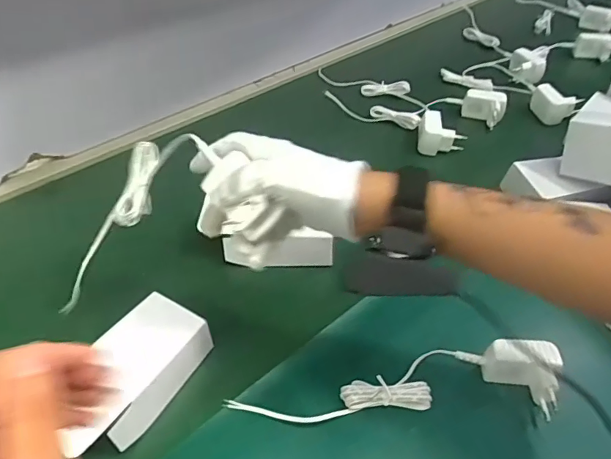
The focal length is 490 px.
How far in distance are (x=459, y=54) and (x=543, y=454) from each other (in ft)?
2.453

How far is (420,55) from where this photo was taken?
0.927m

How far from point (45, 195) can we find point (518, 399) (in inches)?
25.37

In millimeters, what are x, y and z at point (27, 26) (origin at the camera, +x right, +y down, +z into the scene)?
(-317, -232, 560)

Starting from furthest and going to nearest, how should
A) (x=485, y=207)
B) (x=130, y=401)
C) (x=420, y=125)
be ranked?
(x=420, y=125) → (x=130, y=401) → (x=485, y=207)

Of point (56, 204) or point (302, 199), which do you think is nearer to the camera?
point (302, 199)

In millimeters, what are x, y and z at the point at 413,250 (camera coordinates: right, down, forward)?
(66, 13, 301)

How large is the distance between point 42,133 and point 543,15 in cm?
97.8

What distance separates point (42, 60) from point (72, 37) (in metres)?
0.044

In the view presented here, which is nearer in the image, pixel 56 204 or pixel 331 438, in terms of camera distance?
pixel 331 438

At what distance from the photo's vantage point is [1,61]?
55.8 cm

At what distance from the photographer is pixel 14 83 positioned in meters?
0.576

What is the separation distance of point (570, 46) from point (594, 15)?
19.2 centimetres

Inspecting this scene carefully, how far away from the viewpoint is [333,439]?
0.398 meters

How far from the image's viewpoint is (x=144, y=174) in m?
0.426

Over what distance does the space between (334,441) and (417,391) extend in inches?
3.20

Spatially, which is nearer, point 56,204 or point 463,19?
point 56,204

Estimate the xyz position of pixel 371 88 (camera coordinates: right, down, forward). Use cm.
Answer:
(10.8, -23.0, 80.2)

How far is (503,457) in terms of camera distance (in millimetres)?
394

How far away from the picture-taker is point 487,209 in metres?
0.307

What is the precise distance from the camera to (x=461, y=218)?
0.310 meters

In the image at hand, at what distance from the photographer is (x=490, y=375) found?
43.3 centimetres

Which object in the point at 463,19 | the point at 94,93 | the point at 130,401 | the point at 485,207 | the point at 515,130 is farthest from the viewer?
the point at 463,19
